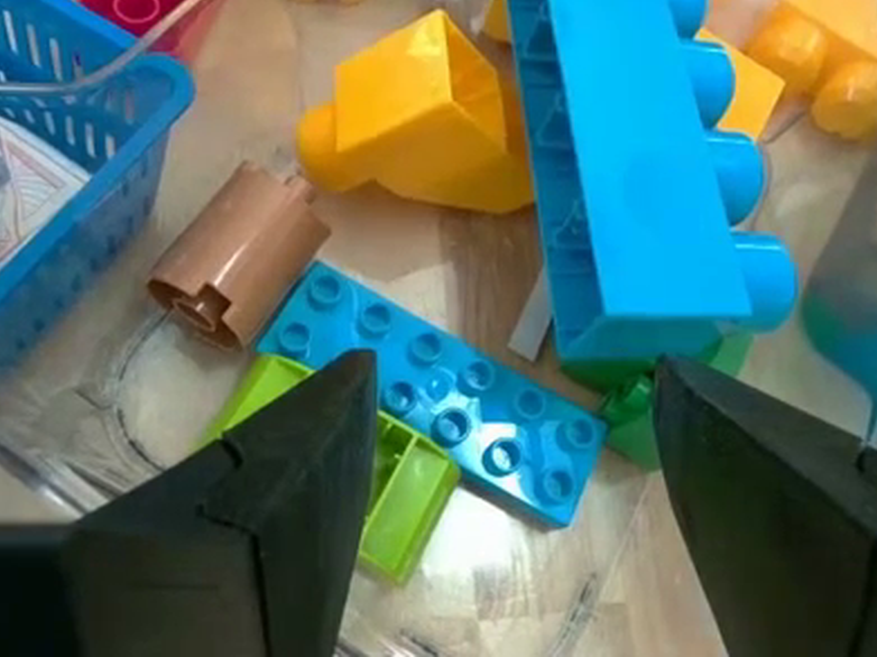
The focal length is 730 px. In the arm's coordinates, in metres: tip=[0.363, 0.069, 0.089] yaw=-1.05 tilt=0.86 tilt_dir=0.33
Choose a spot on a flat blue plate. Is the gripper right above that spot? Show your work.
Flat blue plate: at (438, 384)
Where the gripper would land: (422, 481)
Gap right in the image ~ 0.006 m
Gap up in the image ~ 0.028 m
Image right, in the arm's axes = (cos(yaw), sin(yaw)) = (cos(-1.05), sin(-1.05)) = (0.498, -0.867)
Image up, in the arm's axes = (-sin(yaw), cos(yaw)) = (0.867, 0.498)
Move = gap right * image right + gap up * image up = 0.006 * (0.498, -0.867) + 0.028 * (0.867, 0.498) = (0.027, 0.009) m
Goal = tip + move = (0.363, 0.069) + (0.027, 0.009) = (0.390, 0.078) m
Distance to move = sqrt(0.027**2 + 0.009**2) = 0.028 m
Lined up (within 0.02 m)? 0.028 >= 0.02, so no
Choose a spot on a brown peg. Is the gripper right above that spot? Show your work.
Brown peg: at (229, 254)
Where the gripper would land: (422, 481)
Gap right in the image ~ -0.053 m
Gap up in the image ~ 0.051 m
Image right, in the arm's axes = (cos(yaw), sin(yaw)) = (cos(-1.05), sin(-1.05)) = (0.498, -0.867)
Image up, in the arm's axes = (-sin(yaw), cos(yaw)) = (0.867, 0.498)
Move = gap right * image right + gap up * image up = -0.053 * (0.498, -0.867) + 0.051 * (0.867, 0.498) = (0.018, 0.071) m
Goal = tip + move = (0.363, 0.069) + (0.018, 0.071) = (0.381, 0.140) m
Distance to move = sqrt(0.018**2 + 0.071**2) = 0.073 m
Lined up (within 0.02 m)? 0.073 >= 0.02, so no
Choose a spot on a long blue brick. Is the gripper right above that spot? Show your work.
Long blue brick: at (629, 144)
Where the gripper would land: (422, 481)
Gap right in the image ~ 0.043 m
Gap up in the image ~ 0.078 m
Image right, in the arm's axes = (cos(yaw), sin(yaw)) = (cos(-1.05), sin(-1.05)) = (0.498, -0.867)
Image up, in the arm's axes = (-sin(yaw), cos(yaw)) = (0.867, 0.498)
Move = gap right * image right + gap up * image up = 0.043 * (0.498, -0.867) + 0.078 * (0.867, 0.498) = (0.089, 0.002) m
Goal = tip + move = (0.363, 0.069) + (0.089, 0.002) = (0.452, 0.071) m
Distance to move = sqrt(0.089**2 + 0.002**2) = 0.089 m
Lined up (within 0.02 m)? 0.089 >= 0.02, so no
